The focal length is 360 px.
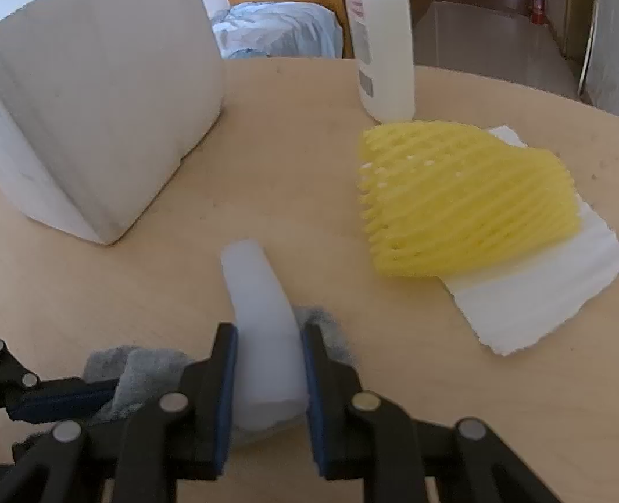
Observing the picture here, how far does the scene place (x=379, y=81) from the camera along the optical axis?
0.213 meters

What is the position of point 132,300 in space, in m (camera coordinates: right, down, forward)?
(-0.098, 0.028, 0.180)

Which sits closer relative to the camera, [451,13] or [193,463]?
[193,463]

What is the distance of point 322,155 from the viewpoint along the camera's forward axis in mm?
232

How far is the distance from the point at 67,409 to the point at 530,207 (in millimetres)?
220

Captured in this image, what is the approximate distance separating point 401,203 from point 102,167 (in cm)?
16.9

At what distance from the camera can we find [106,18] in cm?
15.0

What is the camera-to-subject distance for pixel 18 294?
0.645ft

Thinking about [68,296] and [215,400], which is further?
[68,296]

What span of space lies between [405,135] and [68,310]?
8.33 inches

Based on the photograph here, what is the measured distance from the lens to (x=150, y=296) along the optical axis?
180 millimetres

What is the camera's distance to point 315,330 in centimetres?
11.9

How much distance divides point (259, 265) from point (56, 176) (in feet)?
0.409

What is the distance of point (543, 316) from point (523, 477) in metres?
0.102

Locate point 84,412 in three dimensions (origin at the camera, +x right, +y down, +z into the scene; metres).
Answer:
(-0.094, 0.071, 0.119)

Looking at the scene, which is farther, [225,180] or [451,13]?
[451,13]

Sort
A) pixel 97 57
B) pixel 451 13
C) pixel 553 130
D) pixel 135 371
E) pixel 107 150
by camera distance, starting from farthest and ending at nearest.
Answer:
pixel 451 13 → pixel 553 130 → pixel 107 150 → pixel 97 57 → pixel 135 371

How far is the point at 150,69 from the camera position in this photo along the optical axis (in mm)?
195

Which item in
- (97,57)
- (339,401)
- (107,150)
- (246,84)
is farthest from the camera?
(246,84)

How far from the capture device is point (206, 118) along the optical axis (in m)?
0.264

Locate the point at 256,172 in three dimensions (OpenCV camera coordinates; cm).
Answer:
(-3.5, -5.3, 23.2)

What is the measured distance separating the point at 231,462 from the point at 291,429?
28mm

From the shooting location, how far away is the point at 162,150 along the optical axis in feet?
0.747
